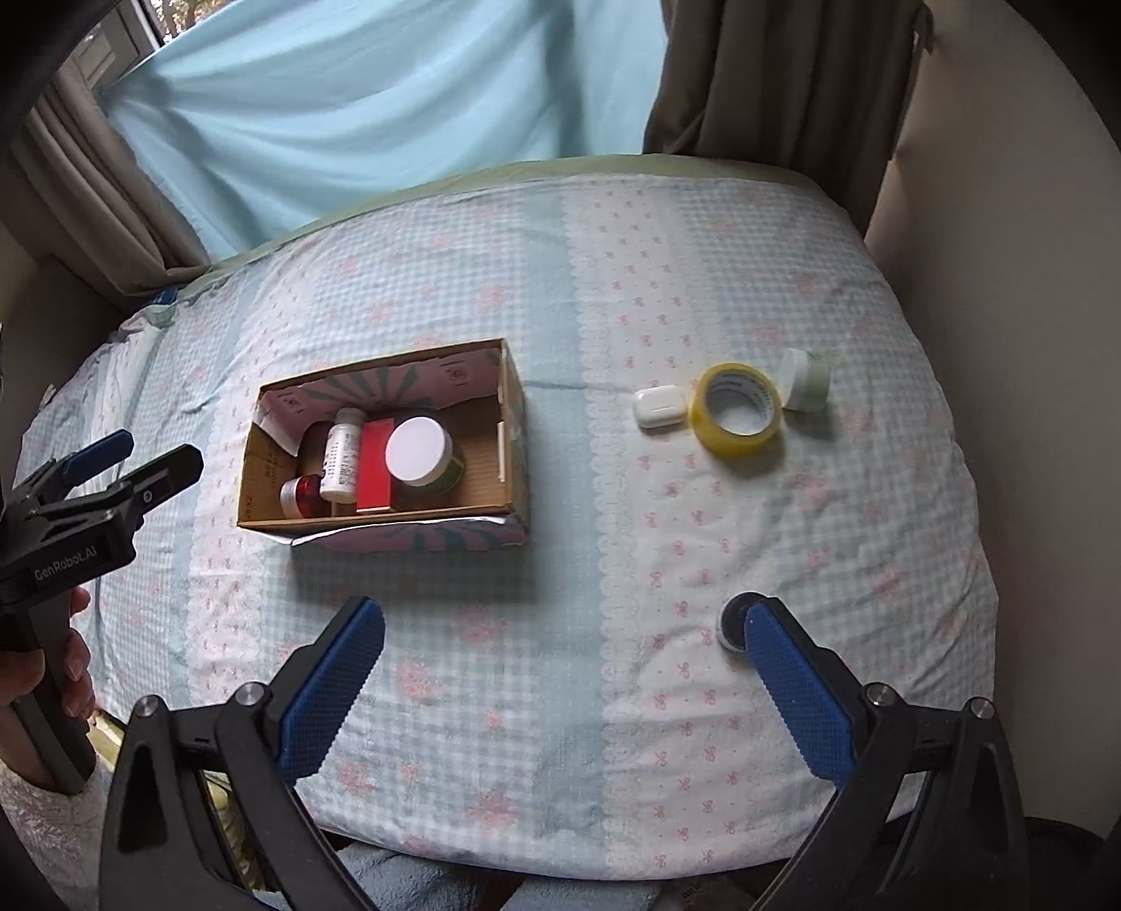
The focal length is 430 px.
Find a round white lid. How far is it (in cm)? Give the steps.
Location: (418, 450)
Edges: (403, 481), (434, 420)
Size in pixels = √((434 − 403)² + (481 − 420)²) = 68 px
Actual size ≈ 6.9 cm
Distance = focal length × actual size / size in pixels = 430 × 6.9 / 68 = 43.6 cm
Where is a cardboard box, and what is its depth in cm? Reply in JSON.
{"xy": [473, 387], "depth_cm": 45.6}
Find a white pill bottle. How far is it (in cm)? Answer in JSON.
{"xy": [340, 460], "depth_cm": 43.2}
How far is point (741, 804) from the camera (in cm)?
30.8
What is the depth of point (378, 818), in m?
0.334
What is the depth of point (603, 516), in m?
0.433
